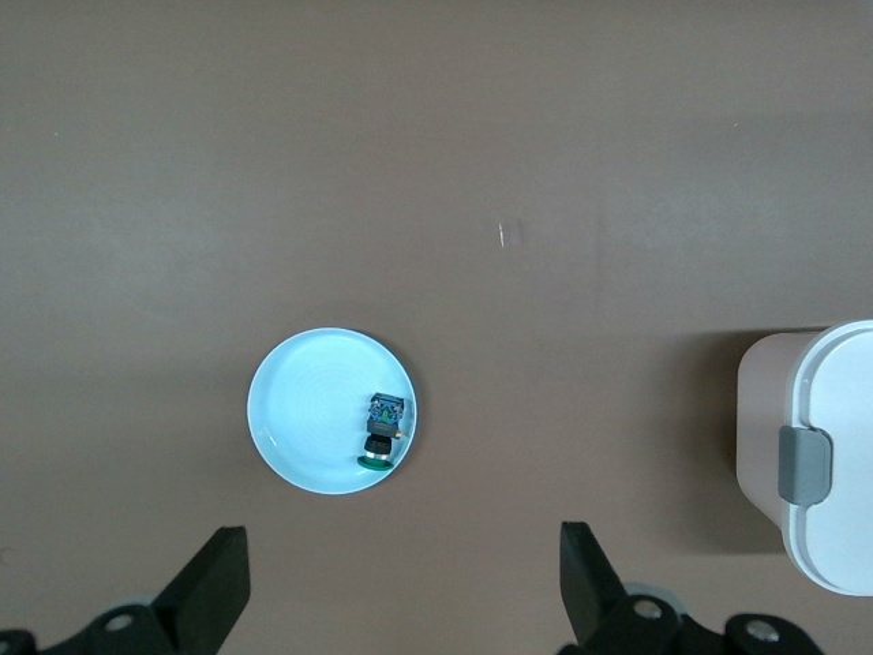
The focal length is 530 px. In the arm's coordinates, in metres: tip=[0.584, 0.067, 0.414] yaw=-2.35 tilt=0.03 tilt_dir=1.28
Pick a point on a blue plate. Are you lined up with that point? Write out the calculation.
Blue plate: at (307, 416)
Where the gripper would land: (440, 351)
Gap right in the image ≈ -0.149 m
Gap up in the image ≈ -0.070 m
Image right, in the arm's axes = (cos(yaw), sin(yaw)) = (cos(-2.35), sin(-2.35)) = (-0.703, -0.711)
Image up, in the arm's axes = (-sin(yaw), cos(yaw)) = (0.711, -0.703)
Move = gap right × image right + gap up × image up = -0.149 × (-0.703, -0.711) + (-0.070) × (0.711, -0.703) = (0.055, 0.155) m
Goal = tip + move = (0.584, 0.067) + (0.055, 0.155) = (0.639, 0.222) m
Distance to move = √(0.055² + 0.155²) = 0.164 m
Lined up (within 0.02 m)? 0.164 ≥ 0.02, so no
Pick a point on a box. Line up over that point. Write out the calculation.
Box: at (832, 466)
Where the gripper would land: (440, 351)
Gap right in the image ≈ 0.327 m
Gap up in the image ≈ -0.082 m
Image right, in the arm's axes = (cos(yaw), sin(yaw)) = (cos(-2.35), sin(-2.35)) = (-0.703, -0.711)
Image up, in the arm's axes = (-sin(yaw), cos(yaw)) = (0.711, -0.703)
Move = gap right × image right + gap up × image up = 0.327 × (-0.703, -0.711) + (-0.082) × (0.711, -0.703) = (-0.288, -0.175) m
Goal = tip + move = (0.584, 0.067) + (-0.288, -0.175) = (0.296, -0.108) m
Distance to move = √((-0.288)² + (-0.175)²) = 0.337 m
Already lined up (within 0.02 m)? 0.337 ≥ 0.02, so no
